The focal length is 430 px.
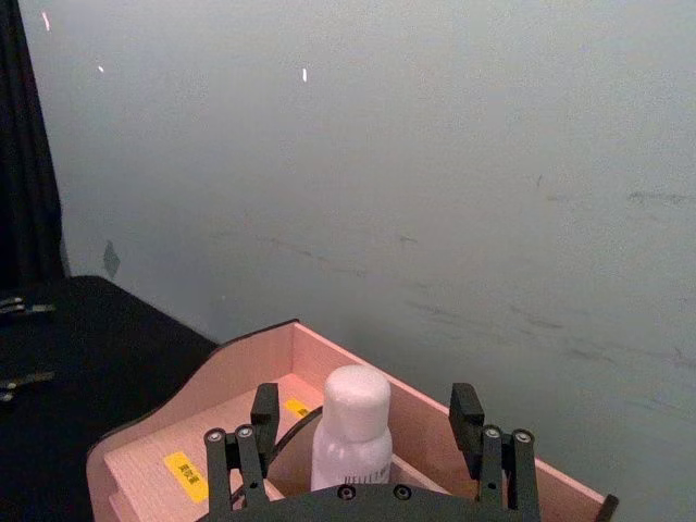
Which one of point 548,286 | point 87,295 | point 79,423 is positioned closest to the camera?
point 548,286

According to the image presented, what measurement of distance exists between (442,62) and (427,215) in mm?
122

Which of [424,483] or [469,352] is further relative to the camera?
[469,352]

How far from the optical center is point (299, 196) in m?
0.461

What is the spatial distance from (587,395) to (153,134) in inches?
24.16

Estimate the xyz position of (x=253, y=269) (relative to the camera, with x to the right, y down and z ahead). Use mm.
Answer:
(-115, 10, 539)

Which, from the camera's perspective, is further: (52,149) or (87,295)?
(52,149)

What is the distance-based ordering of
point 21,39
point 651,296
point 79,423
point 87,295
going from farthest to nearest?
point 21,39
point 87,295
point 79,423
point 651,296

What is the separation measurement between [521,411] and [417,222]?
0.600 ft

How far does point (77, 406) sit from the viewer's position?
0.475m

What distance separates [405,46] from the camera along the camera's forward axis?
0.348 metres

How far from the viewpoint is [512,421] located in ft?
1.196

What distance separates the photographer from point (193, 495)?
0.911 feet

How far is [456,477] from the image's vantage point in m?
0.294

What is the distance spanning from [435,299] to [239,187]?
0.278 meters

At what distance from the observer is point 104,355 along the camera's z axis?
575mm

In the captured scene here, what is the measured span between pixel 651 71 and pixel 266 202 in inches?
14.52

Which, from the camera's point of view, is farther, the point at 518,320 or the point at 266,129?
the point at 266,129

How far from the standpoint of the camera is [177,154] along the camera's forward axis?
1.927ft

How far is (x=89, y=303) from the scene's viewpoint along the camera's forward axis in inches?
28.22

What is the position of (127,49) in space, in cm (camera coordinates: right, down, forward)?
(-31.1, -30.3, 60.7)

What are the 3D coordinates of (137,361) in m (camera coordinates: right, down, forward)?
(-0.277, 0.134, 0.567)

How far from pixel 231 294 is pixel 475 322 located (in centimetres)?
34.4
